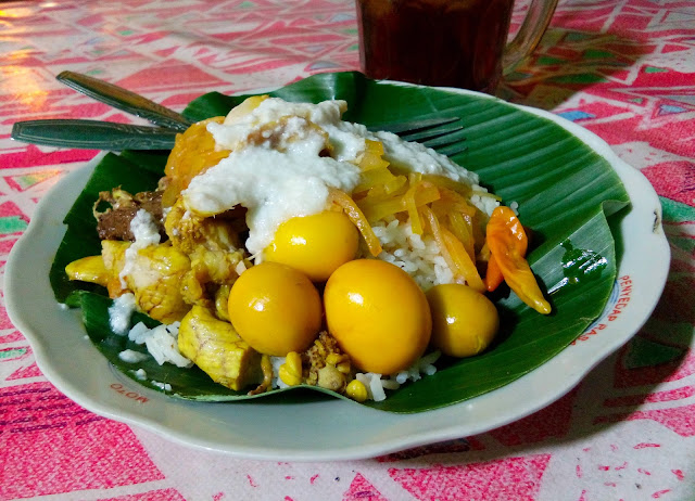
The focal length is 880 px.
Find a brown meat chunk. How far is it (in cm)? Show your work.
Pixel: (126, 213)
Edge pixels: (97, 218), (161, 205)
Span in the image = sqrt((161 - 97)^2 + (218 - 205)^2) = 65 px
Physical span ≈ 2.4 cm
Depth = focal length * physical span / span in the image = 880 * 2.4 / 65 = 32.5 cm
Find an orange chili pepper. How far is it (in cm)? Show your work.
Pixel: (513, 258)
Edge pixels: (494, 209), (539, 312)
Span in the image = sqrt((539 - 494)^2 + (312 - 209)^2) = 112 px
Physical span ≈ 3.8 cm
Depth = focal length * physical span / span in the image = 880 * 3.8 / 112 = 29.9 cm
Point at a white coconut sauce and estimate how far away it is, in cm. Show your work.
Pixel: (295, 165)
Edge pixels: (191, 180), (474, 174)
Span in the image = sqrt((474 - 191)^2 + (180 - 174)^2) = 283 px
Physical span ≈ 9.5 cm
Depth = focal length * physical span / span in the image = 880 * 9.5 / 283 = 29.5 cm
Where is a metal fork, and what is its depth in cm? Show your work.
Pixel: (175, 124)
Edge pixels: (15, 124), (462, 137)
Span in the image = sqrt((462 - 15)^2 + (137 - 124)^2) = 447 px
Physical span ≈ 18.4 cm
Depth = focal length * physical span / span in the image = 880 * 18.4 / 447 = 36.2 cm
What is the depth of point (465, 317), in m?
0.268
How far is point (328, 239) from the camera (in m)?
0.279
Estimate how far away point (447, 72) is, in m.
0.408
